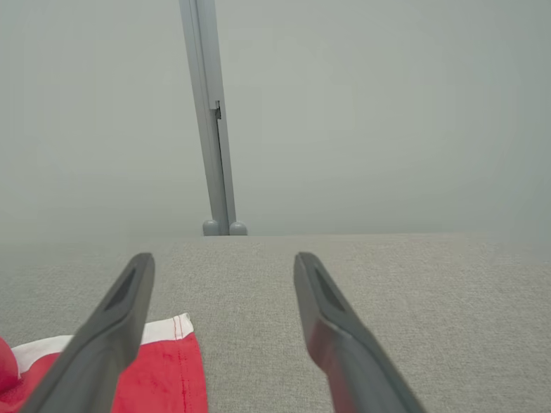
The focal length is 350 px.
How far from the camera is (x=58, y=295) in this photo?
1.126 ft

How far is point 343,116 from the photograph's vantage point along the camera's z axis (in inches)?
26.23

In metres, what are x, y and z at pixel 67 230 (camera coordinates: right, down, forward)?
(-0.535, 0.058, 0.818)

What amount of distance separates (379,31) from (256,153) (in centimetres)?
28.5

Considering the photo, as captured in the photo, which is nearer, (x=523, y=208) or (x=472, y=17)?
(x=472, y=17)

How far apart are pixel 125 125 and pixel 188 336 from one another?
0.564 metres

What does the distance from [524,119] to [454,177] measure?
13.6cm

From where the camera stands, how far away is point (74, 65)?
65.5 centimetres

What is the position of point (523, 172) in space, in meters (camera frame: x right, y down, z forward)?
(0.436, -0.058, 0.692)

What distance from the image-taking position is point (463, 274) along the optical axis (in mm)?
380

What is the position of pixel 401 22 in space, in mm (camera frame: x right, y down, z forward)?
(194, -289, 600)

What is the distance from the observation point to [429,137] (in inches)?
26.52

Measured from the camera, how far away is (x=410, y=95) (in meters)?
0.646

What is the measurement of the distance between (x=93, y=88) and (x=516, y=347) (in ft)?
2.497

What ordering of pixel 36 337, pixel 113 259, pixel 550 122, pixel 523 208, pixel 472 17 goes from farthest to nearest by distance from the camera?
1. pixel 523 208
2. pixel 550 122
3. pixel 472 17
4. pixel 113 259
5. pixel 36 337

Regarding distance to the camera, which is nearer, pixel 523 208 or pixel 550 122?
pixel 550 122

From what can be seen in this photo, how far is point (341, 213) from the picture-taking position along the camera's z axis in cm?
74.8

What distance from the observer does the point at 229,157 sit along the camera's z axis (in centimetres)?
71.2

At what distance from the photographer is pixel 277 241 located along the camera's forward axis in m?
0.456

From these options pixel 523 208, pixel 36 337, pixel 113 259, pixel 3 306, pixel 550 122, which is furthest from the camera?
pixel 523 208

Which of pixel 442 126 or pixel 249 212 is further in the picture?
pixel 249 212

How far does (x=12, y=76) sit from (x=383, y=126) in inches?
29.58

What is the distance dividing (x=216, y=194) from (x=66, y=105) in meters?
0.371
